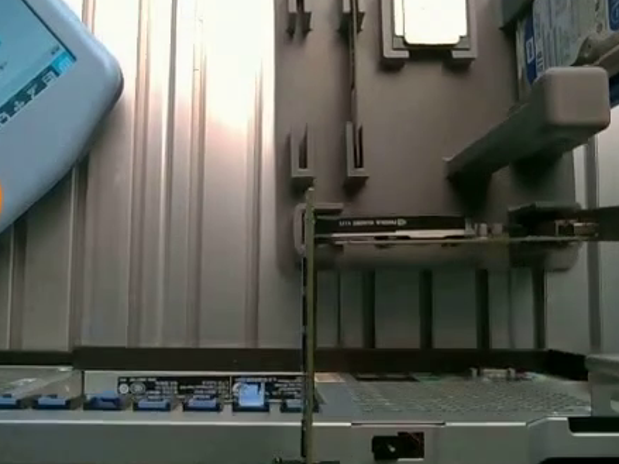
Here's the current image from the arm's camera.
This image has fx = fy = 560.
### Report the depth value at point [231, 237]. I need it in metres.
In this image, the depth of point [231, 237] is roughly 0.376 meters.

### Where along the depth axis is point [430, 301], counting from the camera in metres?
The camera is separated from point [430, 301] by 0.386 meters.

### Say how far point [50, 136] is from point [344, 185]. I need it in metres.
Measured in 3D, the distance from point [50, 136] to point [344, 185] is 0.190 meters.

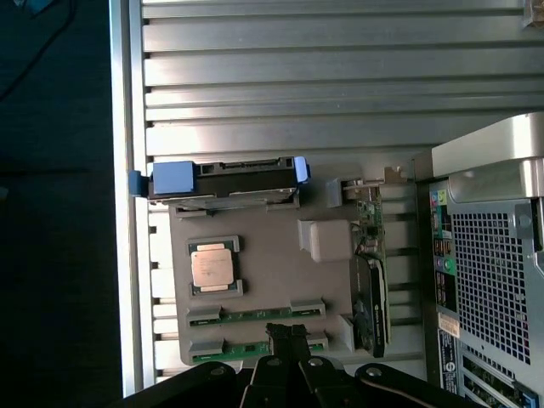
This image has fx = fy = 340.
### Report the depth value at point [92, 364]. I need it in metres.
In this image, the depth of point [92, 364] is roughly 1.174 meters.

### Where along the depth axis is point [427, 127], counting from the camera in metres?
The camera is separated from point [427, 127] by 0.390 meters.

### Say how far point [354, 293] is from point [482, 168]. I need it in metres.
Measured in 3D, the distance from point [354, 293] to point [482, 168] is 0.160 meters.

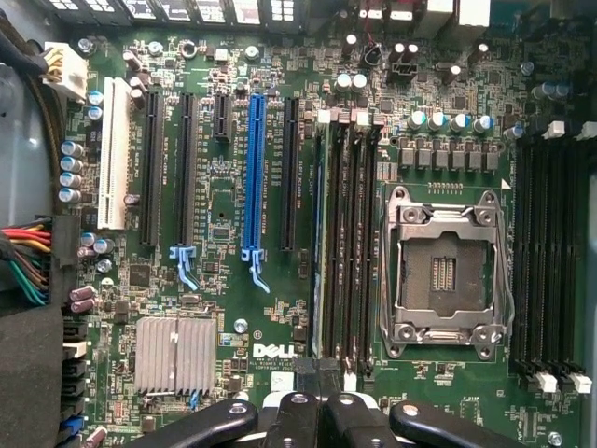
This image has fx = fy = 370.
### Report the depth value at point [367, 386]. I need it in metres.
In this image, the depth of point [367, 386] is roughly 0.216 meters.

### Where along the depth axis is point [151, 337], counting from the camera in metres?
The camera is separated from point [151, 337] by 0.208 meters.

### Say how far point [381, 370] is from point [256, 347]. I need it in metres.
Measured in 3D, the distance from point [381, 370] to point [256, 347] is 0.077 meters.

